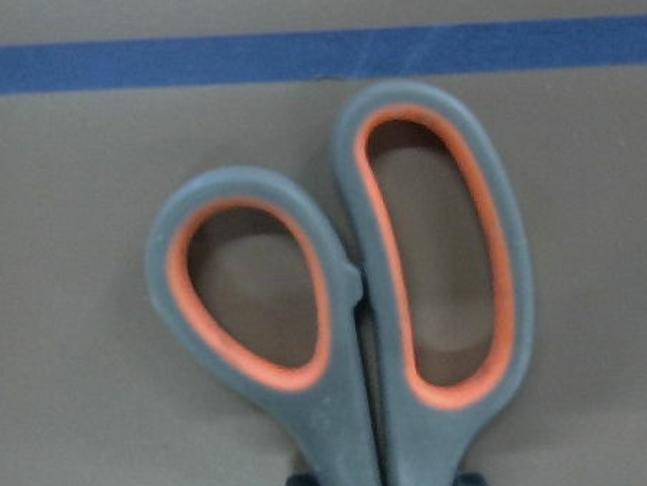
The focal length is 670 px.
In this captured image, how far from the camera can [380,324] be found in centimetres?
14.2

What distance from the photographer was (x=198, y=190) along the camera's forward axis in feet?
0.478

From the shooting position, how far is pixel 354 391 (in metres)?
0.141

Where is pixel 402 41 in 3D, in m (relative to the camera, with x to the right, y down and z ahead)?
(0.017, -0.043, 0.146)

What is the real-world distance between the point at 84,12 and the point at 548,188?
0.352ft

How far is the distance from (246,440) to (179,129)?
2.84 inches

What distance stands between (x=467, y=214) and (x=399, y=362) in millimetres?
36

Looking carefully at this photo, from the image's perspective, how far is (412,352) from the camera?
0.143 meters

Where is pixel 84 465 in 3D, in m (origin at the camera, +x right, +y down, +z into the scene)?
(-0.056, 0.052, 0.156)

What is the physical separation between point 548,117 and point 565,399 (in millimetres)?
64

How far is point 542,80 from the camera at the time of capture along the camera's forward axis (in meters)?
0.146

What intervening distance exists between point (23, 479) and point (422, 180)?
0.116 meters

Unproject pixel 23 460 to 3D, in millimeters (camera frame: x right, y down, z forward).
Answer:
(-70, 51, 156)

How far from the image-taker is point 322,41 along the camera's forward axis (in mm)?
146

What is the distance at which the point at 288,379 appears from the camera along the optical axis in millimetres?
143

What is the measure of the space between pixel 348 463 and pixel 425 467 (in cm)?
1.7

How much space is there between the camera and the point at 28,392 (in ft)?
0.507

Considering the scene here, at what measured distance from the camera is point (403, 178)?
0.148 meters
